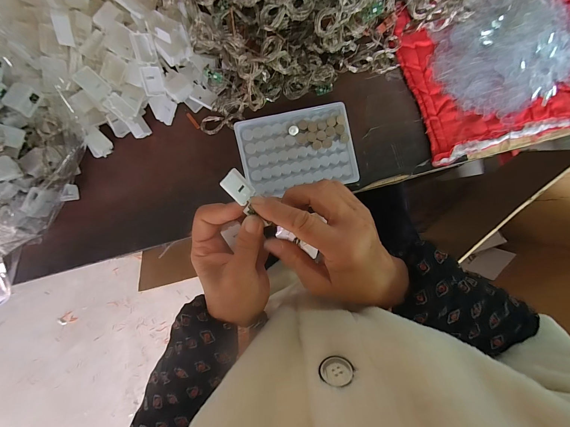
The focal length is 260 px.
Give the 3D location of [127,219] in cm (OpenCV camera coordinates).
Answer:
(-18.8, 0.7, 30.9)

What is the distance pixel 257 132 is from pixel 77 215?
0.233 m

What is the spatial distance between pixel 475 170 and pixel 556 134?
836 mm

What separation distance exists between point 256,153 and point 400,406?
0.841ft

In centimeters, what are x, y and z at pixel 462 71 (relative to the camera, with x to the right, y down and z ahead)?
(21.3, -17.0, 31.1)

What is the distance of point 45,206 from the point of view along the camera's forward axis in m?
0.253

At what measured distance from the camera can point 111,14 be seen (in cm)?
24.6

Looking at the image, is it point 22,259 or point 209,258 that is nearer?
point 209,258

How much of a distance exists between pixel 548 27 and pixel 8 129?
1.909 feet

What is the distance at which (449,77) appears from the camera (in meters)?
0.311

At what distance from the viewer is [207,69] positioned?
0.909ft

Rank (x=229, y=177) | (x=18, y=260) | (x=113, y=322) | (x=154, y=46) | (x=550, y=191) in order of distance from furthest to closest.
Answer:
(x=113, y=322), (x=550, y=191), (x=18, y=260), (x=154, y=46), (x=229, y=177)

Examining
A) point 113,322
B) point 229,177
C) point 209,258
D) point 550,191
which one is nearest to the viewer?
point 229,177

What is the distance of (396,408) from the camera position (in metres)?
0.151

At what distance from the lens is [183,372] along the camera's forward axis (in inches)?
9.35

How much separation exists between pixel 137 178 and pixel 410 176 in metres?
0.332

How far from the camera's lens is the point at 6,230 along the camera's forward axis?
0.249 meters

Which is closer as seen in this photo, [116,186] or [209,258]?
[209,258]

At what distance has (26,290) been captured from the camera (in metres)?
1.035

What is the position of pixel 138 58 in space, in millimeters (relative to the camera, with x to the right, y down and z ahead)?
(-147, -155, 259)

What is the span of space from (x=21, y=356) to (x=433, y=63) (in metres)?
1.576

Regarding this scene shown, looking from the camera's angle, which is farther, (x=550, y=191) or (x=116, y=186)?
(x=550, y=191)

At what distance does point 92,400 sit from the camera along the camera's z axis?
1.028m
